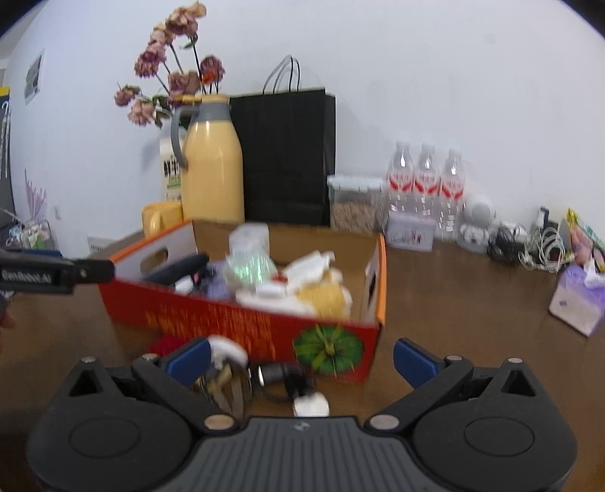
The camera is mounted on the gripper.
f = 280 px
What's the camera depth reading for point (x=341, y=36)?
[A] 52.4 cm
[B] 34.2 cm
[A] 52.4 cm
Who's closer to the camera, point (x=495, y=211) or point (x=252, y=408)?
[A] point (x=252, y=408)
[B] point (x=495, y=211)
[A] point (x=252, y=408)
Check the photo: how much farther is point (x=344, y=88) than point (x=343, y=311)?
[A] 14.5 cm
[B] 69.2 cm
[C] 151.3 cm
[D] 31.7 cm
[D] 31.7 cm
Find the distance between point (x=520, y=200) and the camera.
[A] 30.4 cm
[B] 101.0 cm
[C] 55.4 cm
[C] 55.4 cm
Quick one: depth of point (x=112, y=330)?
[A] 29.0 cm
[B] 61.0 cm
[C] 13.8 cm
[A] 29.0 cm
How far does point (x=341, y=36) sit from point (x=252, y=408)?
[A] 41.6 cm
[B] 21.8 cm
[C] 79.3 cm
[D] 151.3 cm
[C] 79.3 cm
